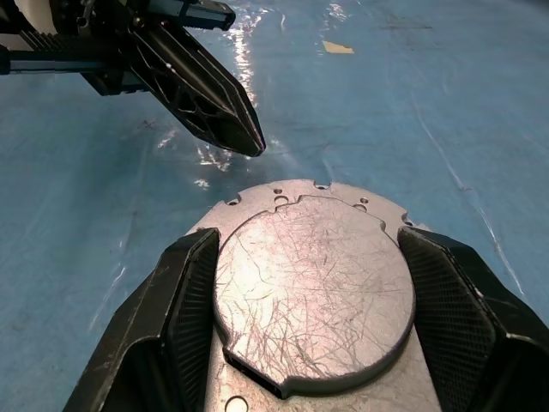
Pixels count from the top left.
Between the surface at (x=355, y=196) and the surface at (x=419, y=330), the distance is 5 cm.
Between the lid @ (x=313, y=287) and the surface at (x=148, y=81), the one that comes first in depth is the lid @ (x=313, y=287).
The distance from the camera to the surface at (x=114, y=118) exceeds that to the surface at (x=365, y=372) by 14 cm.
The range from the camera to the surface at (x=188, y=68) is 13 cm.
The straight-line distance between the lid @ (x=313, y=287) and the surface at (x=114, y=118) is 18 cm.
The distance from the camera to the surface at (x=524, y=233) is 15 cm.
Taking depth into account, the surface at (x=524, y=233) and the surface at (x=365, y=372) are 12 cm apart.
